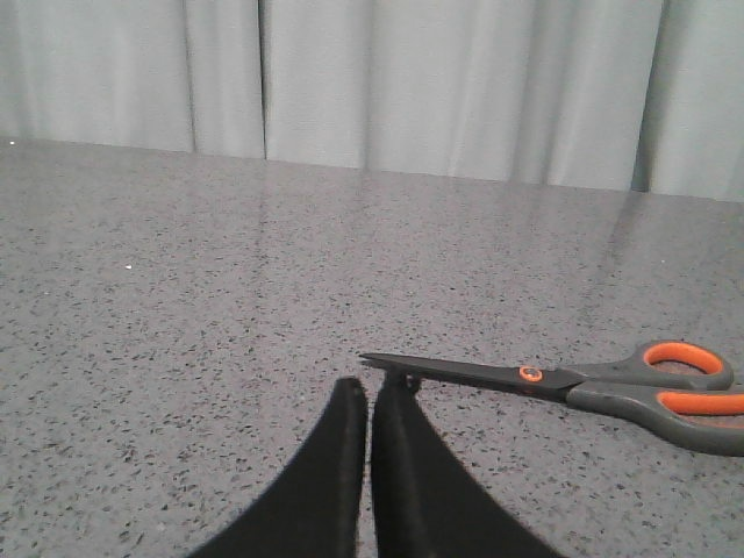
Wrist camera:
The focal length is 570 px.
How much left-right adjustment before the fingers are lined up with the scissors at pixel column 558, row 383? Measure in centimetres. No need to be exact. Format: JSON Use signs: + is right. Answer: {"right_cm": 9}
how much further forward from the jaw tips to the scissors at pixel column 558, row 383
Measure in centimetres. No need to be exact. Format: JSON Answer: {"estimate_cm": 13}
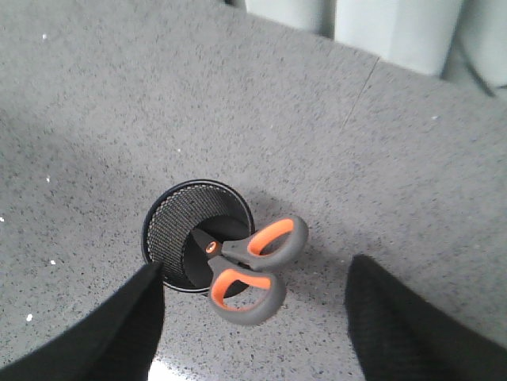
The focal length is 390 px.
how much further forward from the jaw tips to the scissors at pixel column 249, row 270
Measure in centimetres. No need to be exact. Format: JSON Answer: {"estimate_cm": 12}
